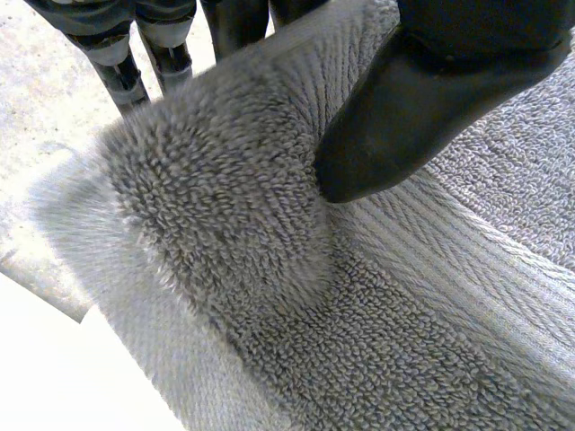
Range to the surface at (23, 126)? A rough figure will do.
19 in
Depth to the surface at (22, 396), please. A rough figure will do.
14 in
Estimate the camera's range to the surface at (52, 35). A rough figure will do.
18 in
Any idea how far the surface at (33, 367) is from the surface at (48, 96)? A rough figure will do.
14 in
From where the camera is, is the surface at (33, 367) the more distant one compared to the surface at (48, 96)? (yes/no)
no
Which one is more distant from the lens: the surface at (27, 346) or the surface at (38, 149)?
the surface at (38, 149)
